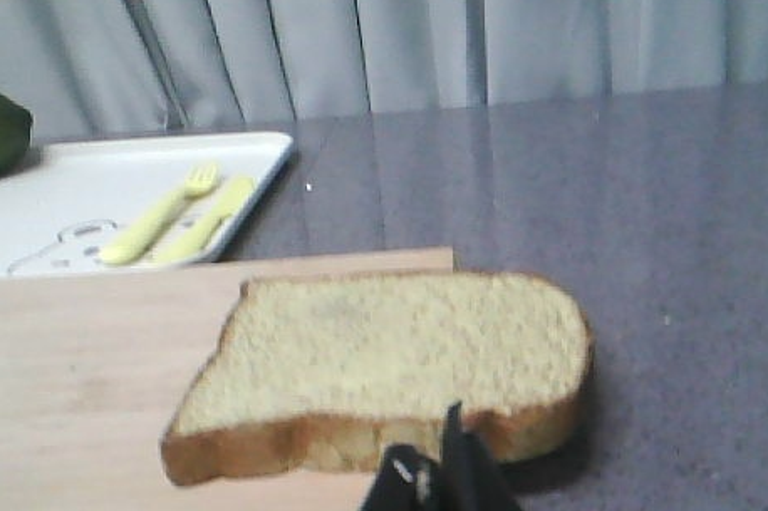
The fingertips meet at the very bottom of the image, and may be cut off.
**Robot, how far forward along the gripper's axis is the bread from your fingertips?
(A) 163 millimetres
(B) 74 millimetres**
A

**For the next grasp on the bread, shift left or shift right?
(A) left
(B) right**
A

